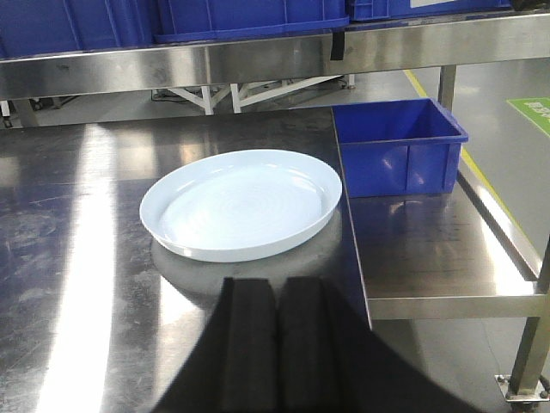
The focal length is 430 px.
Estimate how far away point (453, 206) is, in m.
1.097
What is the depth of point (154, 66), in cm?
62.0
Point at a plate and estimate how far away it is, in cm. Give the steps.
Position in the image: (243, 206)
Edge pixels: (141, 220), (340, 192)
Apparent span = sqrt((340 - 141)^2 + (220 - 192)^2) = 201 px
Real span ≈ 17.3 cm
Distance = focal length * real span / apparent span = 430 * 17.3 / 201 = 37.0 cm
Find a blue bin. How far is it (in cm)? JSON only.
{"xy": [400, 145], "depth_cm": 110.5}
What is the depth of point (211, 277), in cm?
31.6
